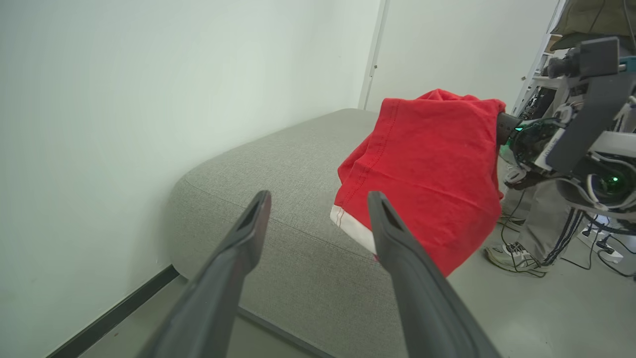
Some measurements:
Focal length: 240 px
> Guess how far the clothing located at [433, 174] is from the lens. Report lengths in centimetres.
Depth: 22.5 centimetres.
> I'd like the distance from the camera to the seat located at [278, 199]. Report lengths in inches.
Roughly 17.2 inches from the viewpoint.
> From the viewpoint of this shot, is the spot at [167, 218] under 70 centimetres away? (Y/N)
Y
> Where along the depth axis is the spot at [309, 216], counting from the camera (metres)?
Maybe 0.414 metres.
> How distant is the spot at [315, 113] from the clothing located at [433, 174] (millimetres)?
I get 939 millimetres.
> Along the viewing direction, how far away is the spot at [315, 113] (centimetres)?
I'd estimate 109.1 centimetres.
